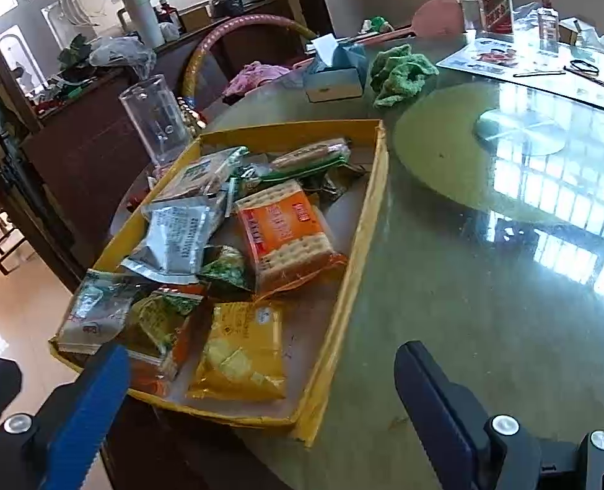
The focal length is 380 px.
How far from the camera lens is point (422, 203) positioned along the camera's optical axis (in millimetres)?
370

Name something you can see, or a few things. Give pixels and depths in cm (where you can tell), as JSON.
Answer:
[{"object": "turntable", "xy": [512, 129], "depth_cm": 40.2}, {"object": "round glass-topped counter", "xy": [543, 271]}]

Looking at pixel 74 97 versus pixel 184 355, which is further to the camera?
pixel 74 97

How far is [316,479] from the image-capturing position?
215mm

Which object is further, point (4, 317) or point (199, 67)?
point (4, 317)

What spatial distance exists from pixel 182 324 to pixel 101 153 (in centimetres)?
118.0

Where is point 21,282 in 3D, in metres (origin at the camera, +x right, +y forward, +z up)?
(-1.661, 1.815, -0.227)

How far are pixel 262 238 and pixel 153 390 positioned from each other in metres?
0.14

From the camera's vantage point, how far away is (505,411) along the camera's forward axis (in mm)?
215

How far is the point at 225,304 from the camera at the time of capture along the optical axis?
10.06 inches

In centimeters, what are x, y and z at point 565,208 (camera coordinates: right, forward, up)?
(26.0, 30.7, 3.5)

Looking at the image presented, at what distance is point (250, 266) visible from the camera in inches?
11.25

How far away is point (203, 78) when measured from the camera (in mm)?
1349

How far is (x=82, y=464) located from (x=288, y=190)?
27.5 centimetres

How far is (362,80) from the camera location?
0.53 m

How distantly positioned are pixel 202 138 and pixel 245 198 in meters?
0.17

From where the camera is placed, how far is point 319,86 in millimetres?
530

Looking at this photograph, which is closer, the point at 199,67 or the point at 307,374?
the point at 307,374
